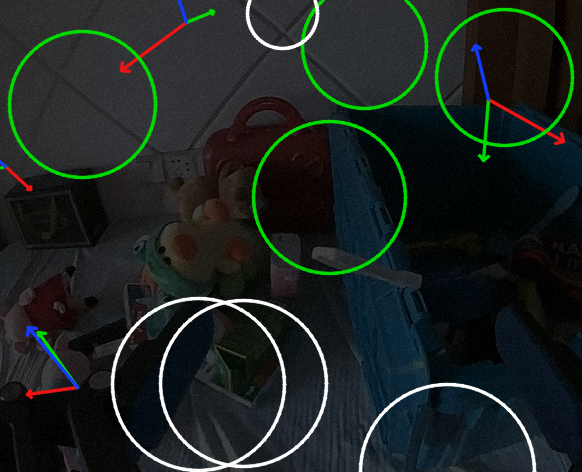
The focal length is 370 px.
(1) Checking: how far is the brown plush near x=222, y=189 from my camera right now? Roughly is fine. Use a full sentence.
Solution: Relative to the camera, the brown plush near x=222, y=189 sits at a depth of 26 inches.
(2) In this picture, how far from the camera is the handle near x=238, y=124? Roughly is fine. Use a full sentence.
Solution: Along the camera's viewing axis, the handle near x=238, y=124 is 29 inches out.
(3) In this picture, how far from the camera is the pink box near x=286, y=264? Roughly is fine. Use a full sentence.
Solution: Measured from the camera, the pink box near x=286, y=264 is 23 inches away.
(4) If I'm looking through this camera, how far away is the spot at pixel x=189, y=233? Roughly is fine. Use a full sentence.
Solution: The spot at pixel x=189, y=233 lies at roughly 22 inches from the camera.
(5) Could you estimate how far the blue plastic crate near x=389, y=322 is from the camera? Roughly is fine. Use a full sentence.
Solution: The distance from the camera to the blue plastic crate near x=389, y=322 is 10 inches.
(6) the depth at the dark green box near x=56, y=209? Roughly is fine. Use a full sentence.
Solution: The distance from the camera to the dark green box near x=56, y=209 comes out to 32 inches.
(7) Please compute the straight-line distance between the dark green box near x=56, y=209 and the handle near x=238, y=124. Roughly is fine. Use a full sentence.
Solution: In the real scene, the dark green box near x=56, y=209 and the handle near x=238, y=124 are separated by 21 inches, point to point.
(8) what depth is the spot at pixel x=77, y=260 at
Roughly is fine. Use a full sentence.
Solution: The distance between the lens and the spot at pixel x=77, y=260 is 32 inches.
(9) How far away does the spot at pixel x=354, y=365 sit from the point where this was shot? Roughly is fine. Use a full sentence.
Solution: The distance from the camera to the spot at pixel x=354, y=365 comes out to 21 inches.
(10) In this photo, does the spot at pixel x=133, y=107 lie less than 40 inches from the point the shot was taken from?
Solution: yes
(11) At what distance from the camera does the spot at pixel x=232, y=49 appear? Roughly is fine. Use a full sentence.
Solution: The spot at pixel x=232, y=49 appears at a camera distance of 30 inches.
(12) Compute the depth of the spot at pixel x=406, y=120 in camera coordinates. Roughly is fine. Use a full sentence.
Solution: The distance between the lens and the spot at pixel x=406, y=120 is 25 inches.
